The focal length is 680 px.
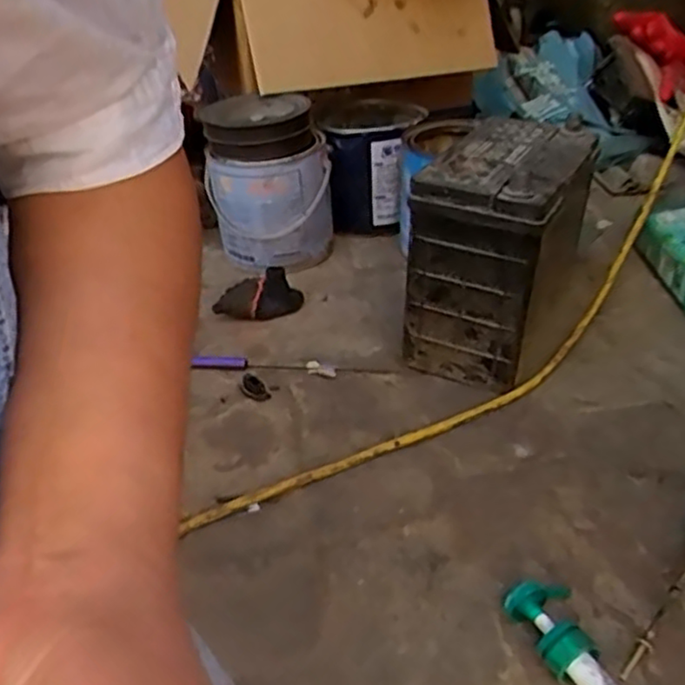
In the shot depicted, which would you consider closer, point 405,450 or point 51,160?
point 51,160

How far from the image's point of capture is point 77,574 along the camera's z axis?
0.169m

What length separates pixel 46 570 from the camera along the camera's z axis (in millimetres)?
174

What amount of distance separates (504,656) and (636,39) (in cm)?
122.5

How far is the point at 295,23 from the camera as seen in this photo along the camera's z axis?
1016mm

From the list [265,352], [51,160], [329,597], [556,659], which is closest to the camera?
[51,160]

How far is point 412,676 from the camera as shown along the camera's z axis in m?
0.447

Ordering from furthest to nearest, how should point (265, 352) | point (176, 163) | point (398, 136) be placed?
point (398, 136), point (265, 352), point (176, 163)

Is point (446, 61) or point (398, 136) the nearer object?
point (398, 136)

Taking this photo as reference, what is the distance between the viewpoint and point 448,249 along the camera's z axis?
2.055 ft

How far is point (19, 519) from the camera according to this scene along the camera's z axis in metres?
0.195

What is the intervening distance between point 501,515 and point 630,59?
0.979 meters

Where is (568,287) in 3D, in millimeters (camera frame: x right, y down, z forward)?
(289, -71, 872)

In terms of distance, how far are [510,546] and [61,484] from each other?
409 millimetres

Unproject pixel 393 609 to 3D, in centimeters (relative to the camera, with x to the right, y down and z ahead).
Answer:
(3.6, 19.1, 48.6)

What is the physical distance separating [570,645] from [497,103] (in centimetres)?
113.3

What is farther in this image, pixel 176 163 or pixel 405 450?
pixel 405 450

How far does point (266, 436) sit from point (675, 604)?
1.202 ft

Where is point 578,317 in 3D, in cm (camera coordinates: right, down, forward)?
(26.7, -2.8, 77.2)

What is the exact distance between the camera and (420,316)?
683mm

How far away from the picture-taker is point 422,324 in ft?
2.242

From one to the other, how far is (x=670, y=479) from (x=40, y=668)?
1.760 ft

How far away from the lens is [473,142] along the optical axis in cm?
71.7
